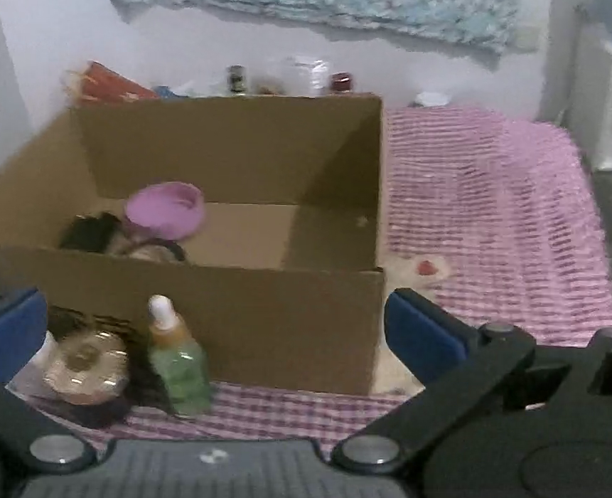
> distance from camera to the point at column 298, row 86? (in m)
1.628m
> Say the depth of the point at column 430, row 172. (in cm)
55.6cm
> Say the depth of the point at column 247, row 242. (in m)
0.489m
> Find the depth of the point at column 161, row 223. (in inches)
19.0in
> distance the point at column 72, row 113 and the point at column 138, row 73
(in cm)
130.7cm
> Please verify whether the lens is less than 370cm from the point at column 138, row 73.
Yes
